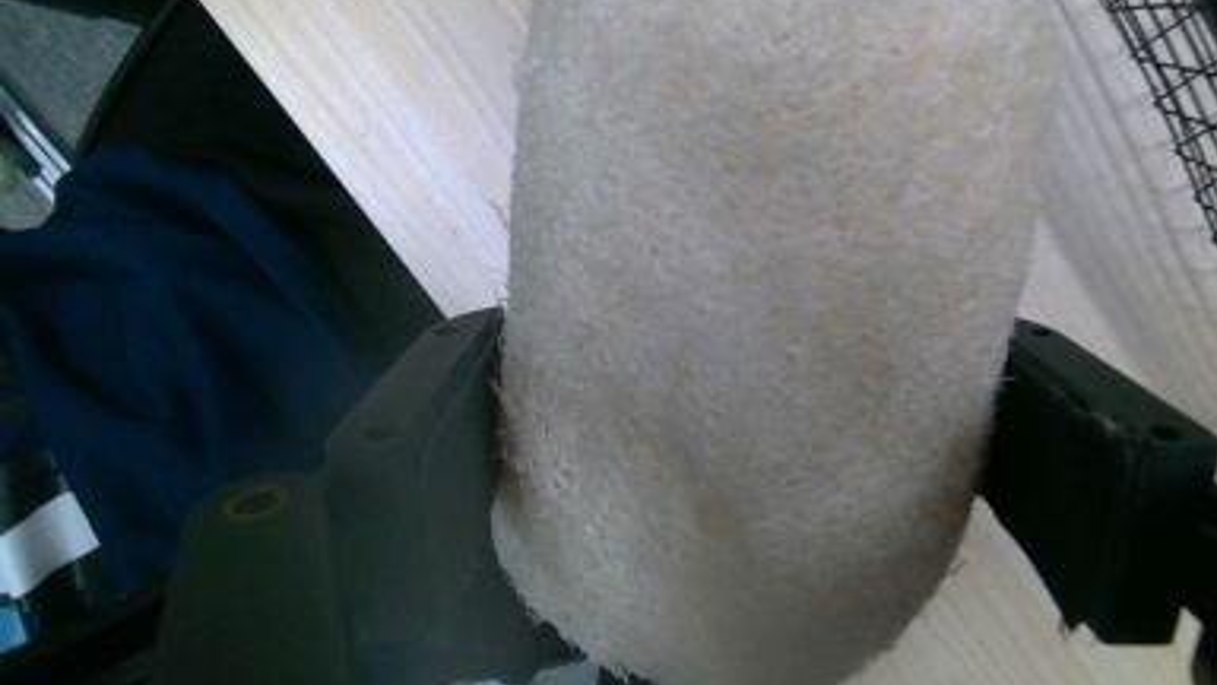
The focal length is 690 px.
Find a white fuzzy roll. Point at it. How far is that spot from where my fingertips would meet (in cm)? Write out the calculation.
Where the fingertips would meet: pixel (725, 350), depth ≈ 11.2 cm
White fuzzy roll: pixel (787, 80), depth ≈ 5.9 cm
Ahead = object depth - fingertip depth = 5.9 - 11.2 = -5.3 cm
Right of the fingertips ≈ 0.1 cm
Down from the fingertips ≈ -2.6 cm
Total distance = sqrt(ahead^2 + right^2 + down^2) = sqrt((-5.3)^2 + 0.1^2 + (-2.6)^2) = 5.9 cm
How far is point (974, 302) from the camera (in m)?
0.070
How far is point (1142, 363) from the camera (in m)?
0.190
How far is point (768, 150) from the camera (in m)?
0.062
